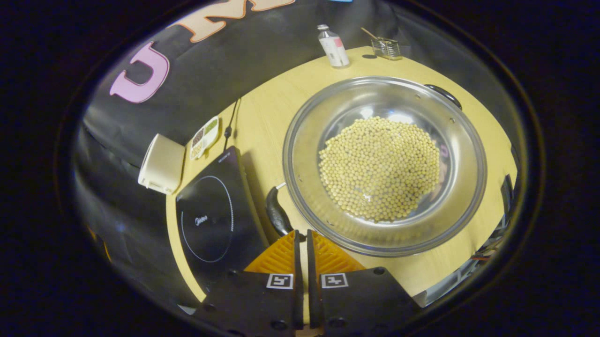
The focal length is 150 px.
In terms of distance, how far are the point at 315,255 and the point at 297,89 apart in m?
0.442

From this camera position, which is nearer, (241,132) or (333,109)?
(333,109)

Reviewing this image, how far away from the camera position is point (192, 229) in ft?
0.857

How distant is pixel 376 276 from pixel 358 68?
1.698 ft

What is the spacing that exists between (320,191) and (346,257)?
14.2 cm

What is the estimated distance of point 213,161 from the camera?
0.304 metres

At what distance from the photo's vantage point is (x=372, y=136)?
0.235 metres

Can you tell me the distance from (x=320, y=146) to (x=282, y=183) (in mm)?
105

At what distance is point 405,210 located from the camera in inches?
6.93

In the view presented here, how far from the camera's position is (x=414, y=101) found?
0.175 meters

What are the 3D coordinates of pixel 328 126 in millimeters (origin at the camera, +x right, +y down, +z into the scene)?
(52, -97, 263)

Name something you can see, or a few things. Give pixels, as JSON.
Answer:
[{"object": "handle", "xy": [277, 214]}]

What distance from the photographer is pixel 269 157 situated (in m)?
0.314

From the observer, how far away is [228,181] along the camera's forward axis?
266 mm

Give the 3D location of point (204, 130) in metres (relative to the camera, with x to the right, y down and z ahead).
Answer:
(-0.371, -0.182, 0.474)

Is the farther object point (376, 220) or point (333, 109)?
point (333, 109)

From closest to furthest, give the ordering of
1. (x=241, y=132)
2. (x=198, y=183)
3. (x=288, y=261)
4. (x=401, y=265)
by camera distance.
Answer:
1. (x=288, y=261)
2. (x=401, y=265)
3. (x=198, y=183)
4. (x=241, y=132)

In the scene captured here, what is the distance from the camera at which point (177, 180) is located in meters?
0.436
